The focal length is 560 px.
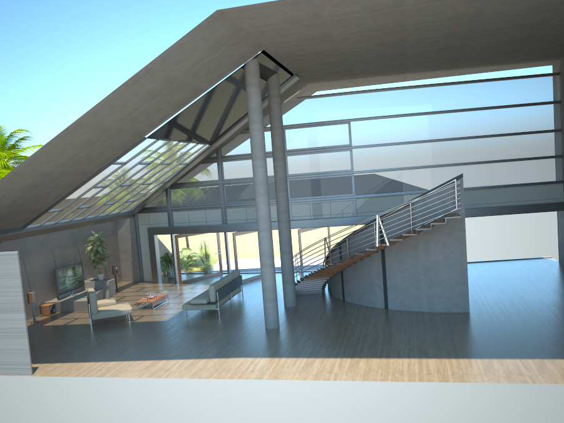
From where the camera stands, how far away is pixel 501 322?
13.5m

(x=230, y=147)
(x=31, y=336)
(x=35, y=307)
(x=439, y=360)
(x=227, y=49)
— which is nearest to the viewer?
(x=439, y=360)

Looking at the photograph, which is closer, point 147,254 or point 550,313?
point 550,313

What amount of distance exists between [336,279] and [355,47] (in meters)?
6.94

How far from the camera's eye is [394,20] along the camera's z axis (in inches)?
484

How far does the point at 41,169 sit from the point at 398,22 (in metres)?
8.69

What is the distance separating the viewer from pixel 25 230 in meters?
15.9

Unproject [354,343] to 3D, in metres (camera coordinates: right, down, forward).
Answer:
(1.66, 3.02, 12.66)

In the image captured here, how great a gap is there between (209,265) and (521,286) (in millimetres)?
11775

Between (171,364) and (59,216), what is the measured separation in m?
7.21

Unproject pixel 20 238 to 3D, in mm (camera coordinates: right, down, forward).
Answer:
(-7694, 784, 16185)

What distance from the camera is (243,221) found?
21.0 m

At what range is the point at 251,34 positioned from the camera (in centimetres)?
1237

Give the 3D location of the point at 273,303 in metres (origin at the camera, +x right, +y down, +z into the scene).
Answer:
(-0.21, 2.40, 14.39)

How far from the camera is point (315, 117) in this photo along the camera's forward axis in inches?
792

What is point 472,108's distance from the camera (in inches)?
769

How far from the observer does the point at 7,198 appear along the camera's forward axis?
13007mm

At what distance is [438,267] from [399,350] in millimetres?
3488

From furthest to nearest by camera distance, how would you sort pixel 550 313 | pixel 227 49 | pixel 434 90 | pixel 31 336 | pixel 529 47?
1. pixel 434 90
2. pixel 529 47
3. pixel 31 336
4. pixel 550 313
5. pixel 227 49

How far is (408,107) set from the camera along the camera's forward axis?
19726 mm

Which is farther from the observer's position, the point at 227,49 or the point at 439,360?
the point at 227,49

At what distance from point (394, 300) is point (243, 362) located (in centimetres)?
530

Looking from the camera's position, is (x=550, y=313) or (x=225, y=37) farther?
(x=550, y=313)
